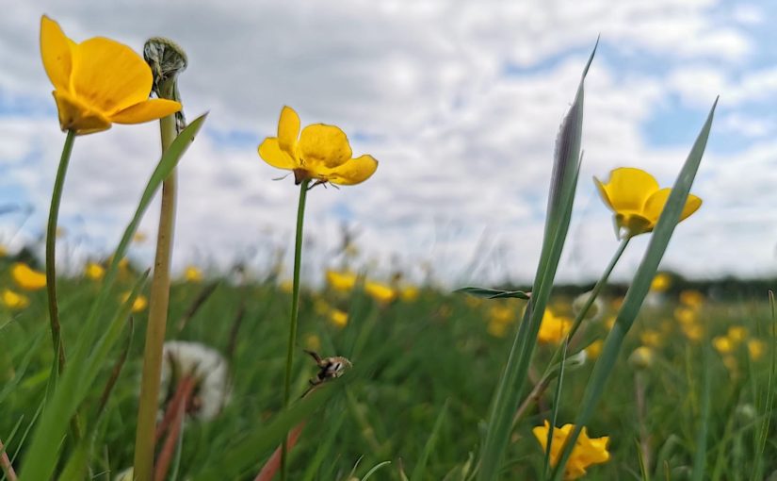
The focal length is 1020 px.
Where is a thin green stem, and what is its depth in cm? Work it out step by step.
Position in the image: (54, 253)
Opposite edges: (56, 372), (69, 130)
Size in the image = √((69 − 56)² + (372 − 130)²) = 242 px
Actual size ≈ 4.5 cm
Distance from the camera = focal length × actual size ÷ size in the image = 1020 × 4.5 ÷ 242 = 19.0 cm
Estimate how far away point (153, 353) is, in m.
0.215
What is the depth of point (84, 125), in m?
0.193
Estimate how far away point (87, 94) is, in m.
0.195
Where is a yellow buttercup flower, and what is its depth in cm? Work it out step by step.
Position in the image: (98, 82)
Opposite edges: (40, 47), (158, 118)
Size in the image = √((158 − 40)² + (118 − 47)²) = 138 px
Actual size ≈ 2.6 cm
Distance from the camera = focal length × actual size ÷ size in the image = 1020 × 2.6 ÷ 138 = 19.2 cm
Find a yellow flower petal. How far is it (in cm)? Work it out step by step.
Position in the image: (109, 75)
Opposite edges: (73, 56), (148, 96)
Size in the image = √((148 − 73)² + (96 − 56)²) = 85 px
Actual size ≈ 1.6 cm
Distance from the camera = focal length × actual size ÷ size in the image = 1020 × 1.6 ÷ 85 = 19.2 cm
